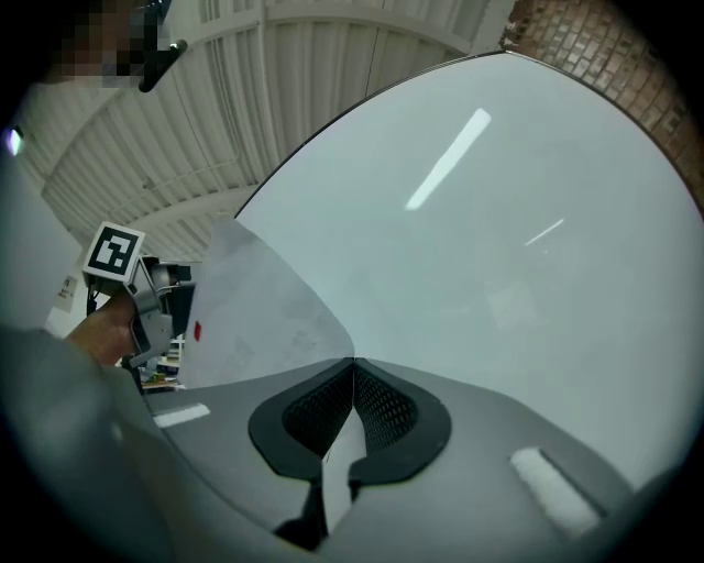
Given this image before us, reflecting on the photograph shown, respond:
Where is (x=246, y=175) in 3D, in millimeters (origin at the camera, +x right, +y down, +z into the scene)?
(-1090, -1043, 1373)

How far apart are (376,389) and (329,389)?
0.025 metres

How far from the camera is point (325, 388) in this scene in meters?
0.072

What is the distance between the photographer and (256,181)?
1.486m

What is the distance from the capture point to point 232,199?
147.1 centimetres

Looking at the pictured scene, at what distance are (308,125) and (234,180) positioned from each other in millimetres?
944

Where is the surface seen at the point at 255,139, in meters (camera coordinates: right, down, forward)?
(-0.858, -1.216, 1.082)

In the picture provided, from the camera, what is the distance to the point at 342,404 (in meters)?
0.091

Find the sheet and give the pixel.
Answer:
(259, 313)

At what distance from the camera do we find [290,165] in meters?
0.341

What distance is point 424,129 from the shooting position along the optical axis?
0.164m

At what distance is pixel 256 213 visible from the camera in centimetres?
37.9

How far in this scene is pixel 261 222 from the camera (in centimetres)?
35.1
